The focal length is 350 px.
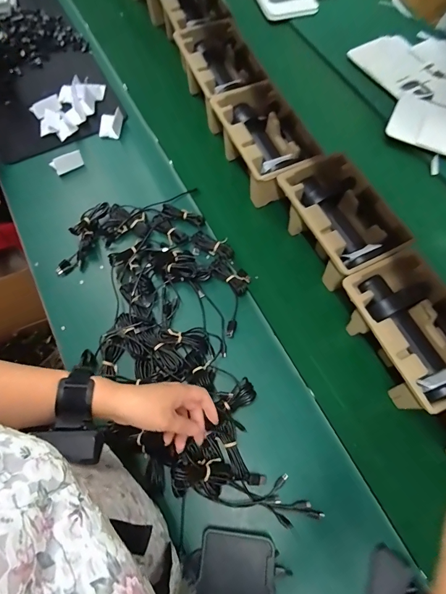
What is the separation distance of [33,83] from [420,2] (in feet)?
5.54

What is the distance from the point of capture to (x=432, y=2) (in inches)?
59.73

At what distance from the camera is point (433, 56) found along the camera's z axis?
0.90 m

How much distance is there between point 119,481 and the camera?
378 mm

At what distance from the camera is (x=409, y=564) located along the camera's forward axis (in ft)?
0.98

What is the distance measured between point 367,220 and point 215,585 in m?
0.60

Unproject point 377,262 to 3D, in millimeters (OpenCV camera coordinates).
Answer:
(249, -56, 565)

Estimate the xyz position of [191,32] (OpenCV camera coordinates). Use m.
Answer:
(-0.072, -0.614, 0.812)

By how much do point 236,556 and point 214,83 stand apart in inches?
33.53

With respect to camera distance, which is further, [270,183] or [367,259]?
[270,183]

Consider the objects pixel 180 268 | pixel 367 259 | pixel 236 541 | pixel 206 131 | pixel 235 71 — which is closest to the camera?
pixel 236 541

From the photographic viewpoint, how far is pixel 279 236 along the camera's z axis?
75.6 cm

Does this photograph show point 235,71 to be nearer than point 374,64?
Yes

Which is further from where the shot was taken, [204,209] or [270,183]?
[204,209]

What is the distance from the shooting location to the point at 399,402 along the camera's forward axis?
0.56m

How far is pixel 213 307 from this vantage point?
2.108 ft

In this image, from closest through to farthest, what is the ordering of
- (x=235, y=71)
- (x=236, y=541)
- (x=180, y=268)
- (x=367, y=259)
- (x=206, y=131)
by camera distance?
(x=236, y=541), (x=367, y=259), (x=180, y=268), (x=235, y=71), (x=206, y=131)

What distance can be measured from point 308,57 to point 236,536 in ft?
3.63

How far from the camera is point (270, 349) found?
613 millimetres

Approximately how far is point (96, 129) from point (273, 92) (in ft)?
1.34

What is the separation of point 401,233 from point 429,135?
1.219ft

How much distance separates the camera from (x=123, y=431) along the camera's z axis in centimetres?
53.7

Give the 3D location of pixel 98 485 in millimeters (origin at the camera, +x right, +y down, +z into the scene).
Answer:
(-126, 191, 354)
